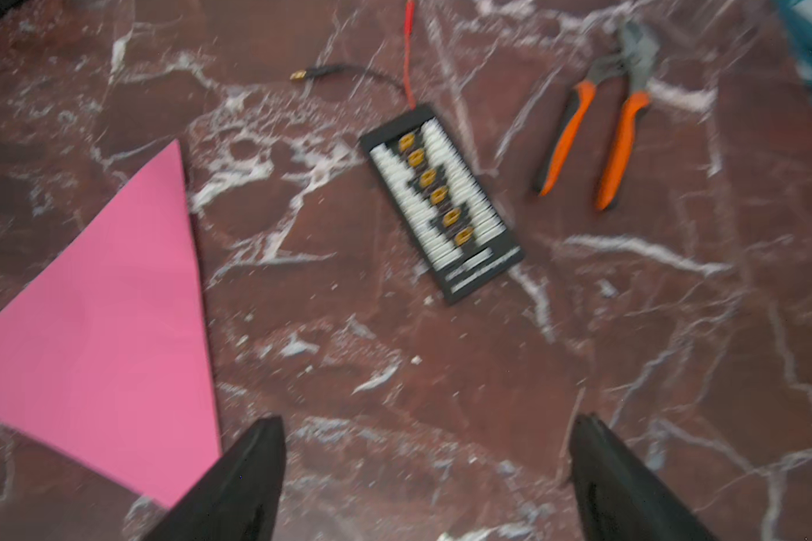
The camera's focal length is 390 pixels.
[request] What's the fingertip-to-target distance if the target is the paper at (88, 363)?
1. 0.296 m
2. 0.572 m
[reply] 1.
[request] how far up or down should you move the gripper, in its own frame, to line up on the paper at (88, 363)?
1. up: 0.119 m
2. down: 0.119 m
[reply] 2.
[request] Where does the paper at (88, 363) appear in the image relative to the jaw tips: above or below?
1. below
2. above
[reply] 2.
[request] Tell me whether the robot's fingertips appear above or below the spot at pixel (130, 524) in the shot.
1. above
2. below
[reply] 1.
